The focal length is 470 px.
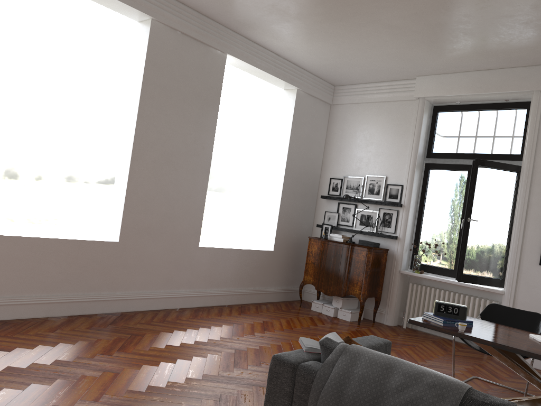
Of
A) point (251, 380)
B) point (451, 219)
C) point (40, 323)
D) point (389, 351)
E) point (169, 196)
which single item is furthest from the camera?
point (451, 219)

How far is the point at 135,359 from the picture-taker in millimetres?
4260

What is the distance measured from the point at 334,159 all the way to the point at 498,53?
320 cm

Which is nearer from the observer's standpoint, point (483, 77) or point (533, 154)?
point (533, 154)

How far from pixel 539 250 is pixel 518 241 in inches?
10.8

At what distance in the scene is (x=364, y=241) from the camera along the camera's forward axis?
753 centimetres

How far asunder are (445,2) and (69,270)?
5.08 m

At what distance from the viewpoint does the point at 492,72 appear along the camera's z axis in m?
6.69

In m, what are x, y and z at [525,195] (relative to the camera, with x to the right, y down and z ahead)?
(3.46, -0.24, 6.36)

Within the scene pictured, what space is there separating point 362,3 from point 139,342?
14.5 ft

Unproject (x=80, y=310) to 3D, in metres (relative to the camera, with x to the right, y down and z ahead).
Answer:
(-2.22, 1.13, 5.46)

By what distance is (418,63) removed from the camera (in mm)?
6901

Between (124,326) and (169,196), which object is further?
(169,196)

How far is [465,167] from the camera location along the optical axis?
23.7 ft

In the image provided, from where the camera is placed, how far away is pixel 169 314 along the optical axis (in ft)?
20.1

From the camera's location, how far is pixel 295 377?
9.01 feet

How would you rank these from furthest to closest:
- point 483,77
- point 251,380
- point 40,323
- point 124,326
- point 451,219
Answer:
point 451,219 > point 483,77 > point 124,326 > point 40,323 > point 251,380

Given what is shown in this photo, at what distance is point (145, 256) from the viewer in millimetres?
6057

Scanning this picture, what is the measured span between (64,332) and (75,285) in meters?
0.79

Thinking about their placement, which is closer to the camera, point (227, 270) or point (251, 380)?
point (251, 380)

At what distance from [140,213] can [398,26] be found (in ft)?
13.0

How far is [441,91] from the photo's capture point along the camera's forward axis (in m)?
7.15

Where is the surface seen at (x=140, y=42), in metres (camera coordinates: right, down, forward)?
(-1.63, -2.14, 5.87)
